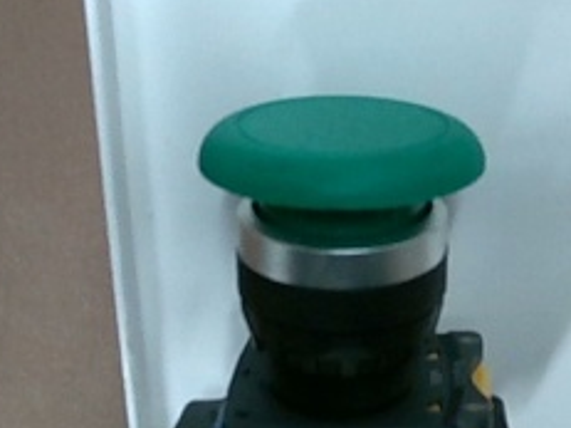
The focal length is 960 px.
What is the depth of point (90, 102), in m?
0.241
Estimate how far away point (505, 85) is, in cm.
20.4
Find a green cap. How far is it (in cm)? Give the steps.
Pixel: (307, 152)
Opposite edges: (198, 154), (483, 154)
Apparent size = 483 - 198 = 285 px
Physical size: about 3.8 cm
Depth = focal length * physical size / apparent size = 960 * 3.8 / 285 = 12.8 cm
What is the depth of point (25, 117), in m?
0.242
